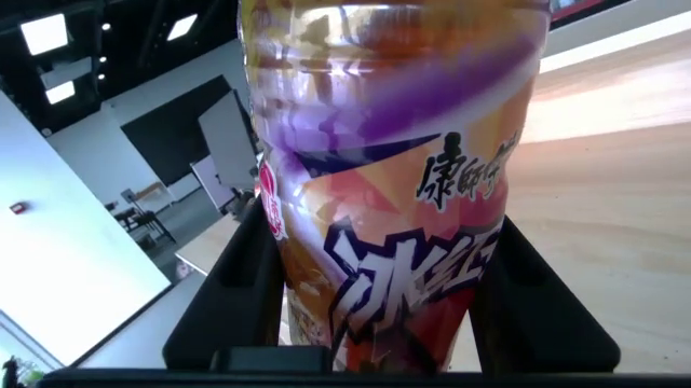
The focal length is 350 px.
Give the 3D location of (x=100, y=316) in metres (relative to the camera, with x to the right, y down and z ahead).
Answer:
(-1.996, 0.993, 2.874)

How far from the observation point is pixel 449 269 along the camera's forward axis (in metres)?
0.08

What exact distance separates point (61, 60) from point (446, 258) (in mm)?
5207

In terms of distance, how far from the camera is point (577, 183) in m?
0.47

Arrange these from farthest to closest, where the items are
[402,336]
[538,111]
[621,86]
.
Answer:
1. [538,111]
2. [621,86]
3. [402,336]

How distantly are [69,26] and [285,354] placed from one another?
4888mm

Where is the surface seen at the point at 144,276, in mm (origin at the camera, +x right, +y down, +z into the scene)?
(-1756, 714, 3074)

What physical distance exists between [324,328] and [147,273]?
3523 millimetres

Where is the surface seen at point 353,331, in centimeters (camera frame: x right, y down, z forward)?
(0.2, 3.3, 8.5)

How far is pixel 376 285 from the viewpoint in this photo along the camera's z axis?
7.7 centimetres

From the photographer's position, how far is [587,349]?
0.215ft

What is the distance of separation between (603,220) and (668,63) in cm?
22.0

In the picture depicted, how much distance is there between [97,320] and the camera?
285.8 cm

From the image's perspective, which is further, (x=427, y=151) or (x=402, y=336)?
(x=402, y=336)

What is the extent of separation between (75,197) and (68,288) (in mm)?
715

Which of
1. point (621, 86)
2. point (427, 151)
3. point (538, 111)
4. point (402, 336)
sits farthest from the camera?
point (538, 111)

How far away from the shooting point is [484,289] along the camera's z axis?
88 mm

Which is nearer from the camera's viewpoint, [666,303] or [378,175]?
[378,175]

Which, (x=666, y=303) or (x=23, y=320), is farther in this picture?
(x=23, y=320)

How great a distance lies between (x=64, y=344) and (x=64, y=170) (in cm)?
135.6

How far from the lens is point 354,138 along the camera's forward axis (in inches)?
2.46

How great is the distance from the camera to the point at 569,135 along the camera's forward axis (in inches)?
22.51

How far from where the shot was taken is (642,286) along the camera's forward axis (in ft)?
1.04
